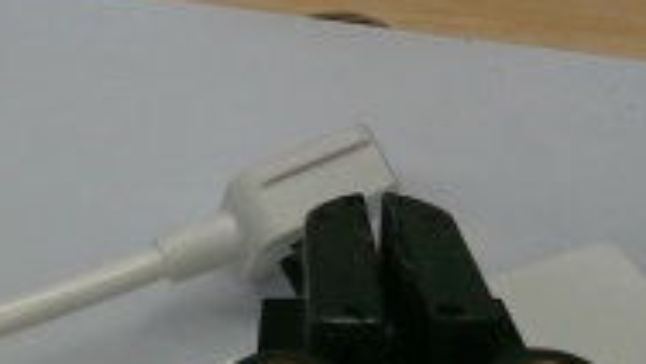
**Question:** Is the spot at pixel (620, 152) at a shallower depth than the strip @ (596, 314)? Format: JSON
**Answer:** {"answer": false}

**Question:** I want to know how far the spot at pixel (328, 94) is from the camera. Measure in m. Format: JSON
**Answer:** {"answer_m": 0.233}

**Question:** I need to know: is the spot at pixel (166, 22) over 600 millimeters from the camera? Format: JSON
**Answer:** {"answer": false}

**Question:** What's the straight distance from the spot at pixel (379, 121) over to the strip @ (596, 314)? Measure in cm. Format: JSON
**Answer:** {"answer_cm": 10.0}

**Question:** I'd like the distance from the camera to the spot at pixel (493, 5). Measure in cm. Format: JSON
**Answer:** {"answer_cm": 30.5}

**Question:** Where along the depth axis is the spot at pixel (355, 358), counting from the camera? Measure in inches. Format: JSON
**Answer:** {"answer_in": 2.9}

